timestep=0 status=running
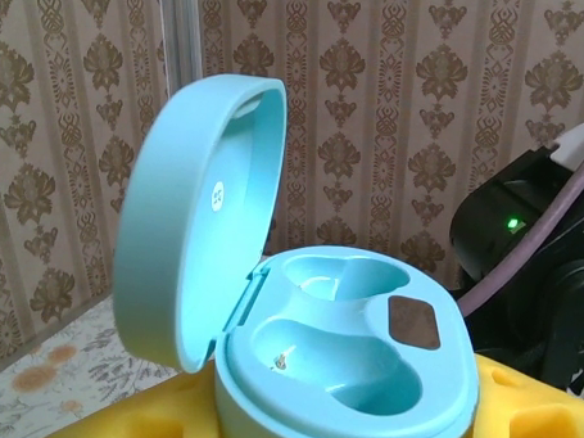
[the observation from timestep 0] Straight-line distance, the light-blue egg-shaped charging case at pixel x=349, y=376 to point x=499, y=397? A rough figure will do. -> 1 in
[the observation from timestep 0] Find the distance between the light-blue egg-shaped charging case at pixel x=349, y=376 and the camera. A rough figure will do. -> 3 in
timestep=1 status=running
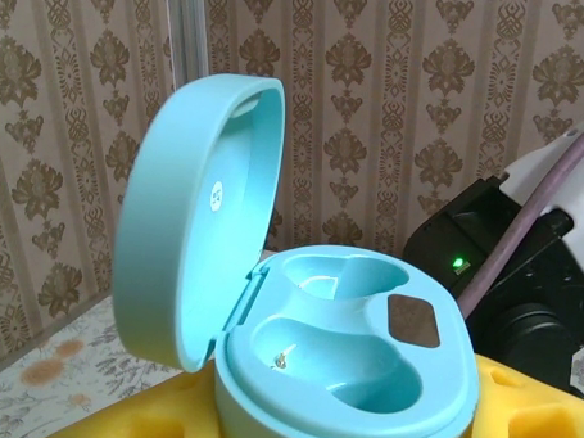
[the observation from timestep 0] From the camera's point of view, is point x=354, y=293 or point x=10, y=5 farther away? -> Point x=10, y=5
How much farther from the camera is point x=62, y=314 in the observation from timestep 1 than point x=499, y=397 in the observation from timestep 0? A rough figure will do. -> 24 in
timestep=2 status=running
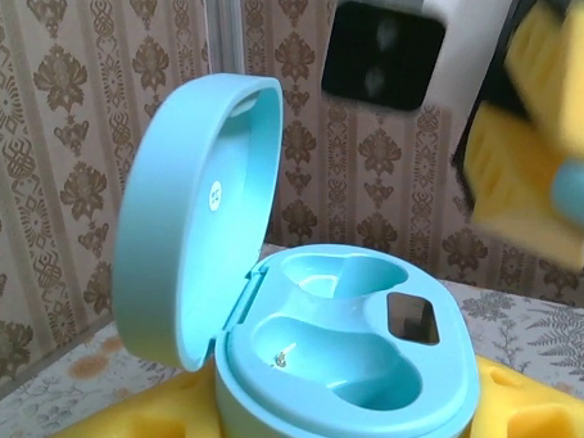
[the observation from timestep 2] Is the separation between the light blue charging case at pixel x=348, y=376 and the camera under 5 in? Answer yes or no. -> Yes
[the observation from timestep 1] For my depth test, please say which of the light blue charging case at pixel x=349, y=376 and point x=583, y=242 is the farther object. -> Point x=583, y=242
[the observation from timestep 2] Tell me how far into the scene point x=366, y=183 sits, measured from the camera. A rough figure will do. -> 31 in
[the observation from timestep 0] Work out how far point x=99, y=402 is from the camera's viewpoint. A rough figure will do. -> 20 in
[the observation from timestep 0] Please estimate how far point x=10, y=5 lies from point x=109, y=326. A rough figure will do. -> 15 in
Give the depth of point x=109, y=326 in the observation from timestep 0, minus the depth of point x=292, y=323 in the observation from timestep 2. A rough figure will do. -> 22 in
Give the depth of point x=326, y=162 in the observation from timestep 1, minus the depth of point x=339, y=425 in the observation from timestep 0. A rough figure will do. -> 28 in
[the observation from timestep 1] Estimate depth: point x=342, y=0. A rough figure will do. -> 26 in
